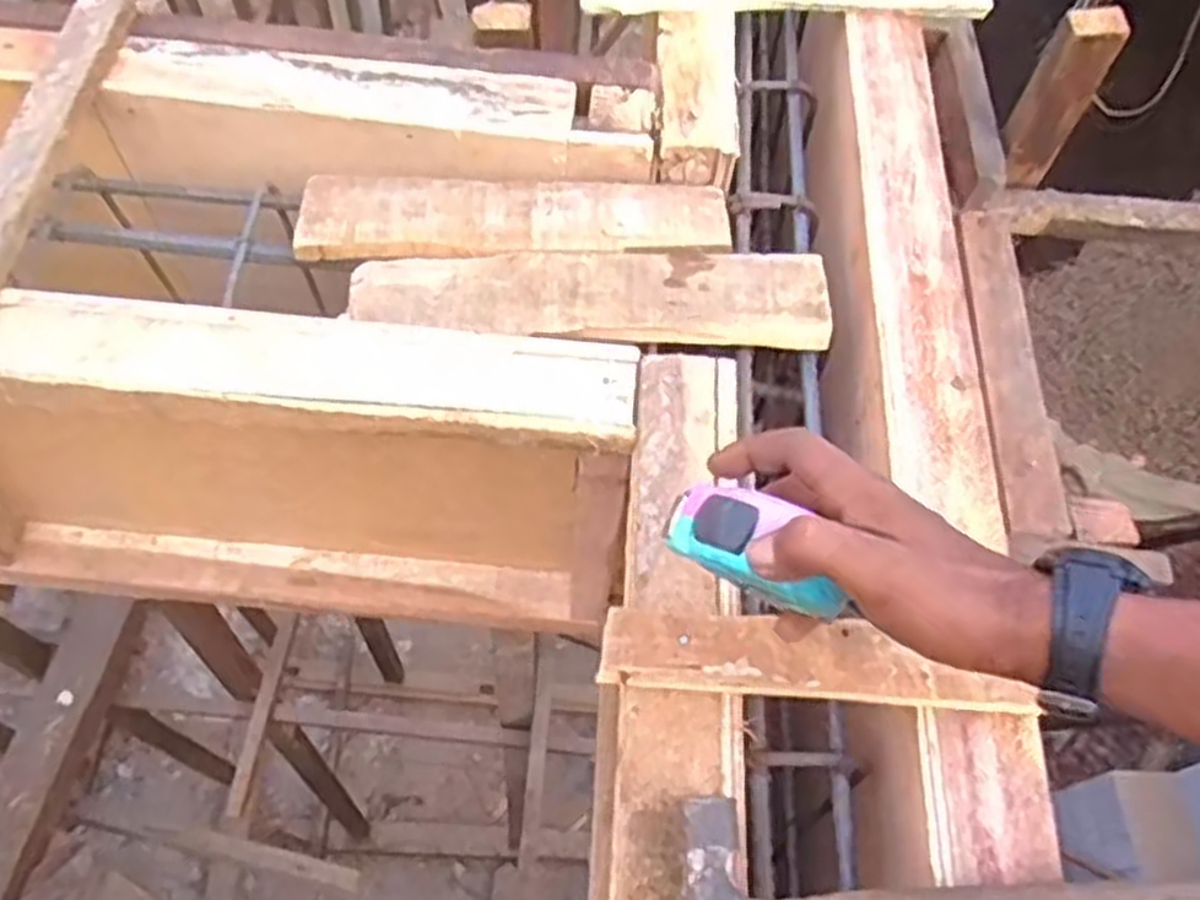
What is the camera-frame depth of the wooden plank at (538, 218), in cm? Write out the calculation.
Opposite edges: (297, 218), (728, 218)
Real span across the line of sight ~ 33.5 cm
Span in the image = 728 - 297 = 431 px
Focal length ~ 920 px
Distance from the camera = focal length * real span / span in the image = 920 * 33.5 / 431 = 71.5 cm
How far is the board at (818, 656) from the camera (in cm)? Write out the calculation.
Opposite edges: (600, 656), (1033, 689)
Real span across the line of sight ~ 23.9 cm
Span in the image = sqrt((1033 - 600)**2 + (689 - 656)**2) = 434 px
Distance from the camera = focal length * real span / span in the image = 920 * 23.9 / 434 = 50.7 cm
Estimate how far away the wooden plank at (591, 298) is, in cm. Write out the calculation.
Opposite edges: (349, 301), (830, 301)
Real span across the line of sight ~ 35.4 cm
Span in the image = 830 - 349 = 481 px
Distance from the camera = focal length * real span / span in the image = 920 * 35.4 / 481 = 67.7 cm
